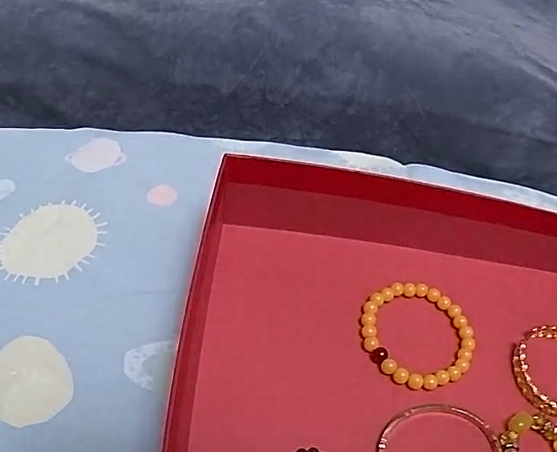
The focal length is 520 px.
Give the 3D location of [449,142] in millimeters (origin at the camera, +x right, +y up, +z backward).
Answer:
(255, 137, -766)

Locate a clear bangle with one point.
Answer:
[436,409]

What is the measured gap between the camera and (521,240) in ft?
0.952

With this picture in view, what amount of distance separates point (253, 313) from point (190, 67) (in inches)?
21.66

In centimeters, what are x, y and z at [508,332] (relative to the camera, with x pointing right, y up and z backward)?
(12.7, -5.6, -26.4)

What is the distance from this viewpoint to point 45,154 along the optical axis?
344 millimetres

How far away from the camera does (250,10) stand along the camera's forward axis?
2.342 ft

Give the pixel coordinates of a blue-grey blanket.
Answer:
[348, 15]

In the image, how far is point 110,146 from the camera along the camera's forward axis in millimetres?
354

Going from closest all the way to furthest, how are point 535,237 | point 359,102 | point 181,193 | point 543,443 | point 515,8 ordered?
point 543,443, point 535,237, point 181,193, point 359,102, point 515,8

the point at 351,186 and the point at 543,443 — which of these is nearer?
the point at 543,443

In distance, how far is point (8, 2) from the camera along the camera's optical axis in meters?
0.708

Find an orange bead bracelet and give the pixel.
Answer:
(467, 337)

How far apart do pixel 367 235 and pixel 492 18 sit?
0.718 metres

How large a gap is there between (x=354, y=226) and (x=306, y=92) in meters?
0.480

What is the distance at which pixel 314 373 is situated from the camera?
0.765ft

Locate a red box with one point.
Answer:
[187, 395]

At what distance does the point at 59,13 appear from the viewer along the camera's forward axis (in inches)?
27.59

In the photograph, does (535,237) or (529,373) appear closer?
(529,373)

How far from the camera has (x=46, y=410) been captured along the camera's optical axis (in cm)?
20.7

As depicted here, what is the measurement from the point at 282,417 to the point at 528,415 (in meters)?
0.120
